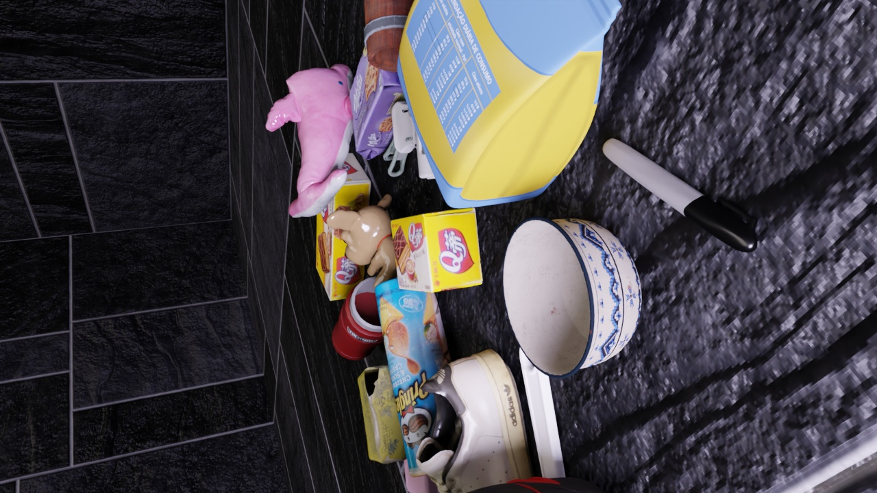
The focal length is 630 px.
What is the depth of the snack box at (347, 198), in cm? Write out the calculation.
Opposite edges: (349, 153), (339, 300)
Actual size ≈ 24.9 cm
Size in pixels = sqrt((349 - 339)^2 + (300 - 153)^2) = 147 px
Depth = focal length * actual size / size in pixels = 630 * 24.9 / 147 = 106.7 cm
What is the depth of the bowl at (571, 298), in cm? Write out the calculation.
Opposite edges: (563, 218), (563, 378)
Actual size ≈ 11.6 cm
Size in pixels = 378 - 218 = 160 px
Depth = focal length * actual size / size in pixels = 630 * 11.6 / 160 = 45.7 cm
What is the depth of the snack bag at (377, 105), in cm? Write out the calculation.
Opposite edges: (365, 51), (371, 159)
Actual size ≈ 13.6 cm
Size in pixels = sqrt((371 - 365)^2 + (159 - 51)^2) = 108 px
Depth = focal length * actual size / size in pixels = 630 * 13.6 / 108 = 79.3 cm
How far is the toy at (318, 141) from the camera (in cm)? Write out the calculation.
Opposite edges: (309, 68), (309, 216)
Actual size ≈ 22.2 cm
Size in pixels = 216 - 68 = 148 px
Depth = focal length * actual size / size in pixels = 630 * 22.2 / 148 = 94.5 cm
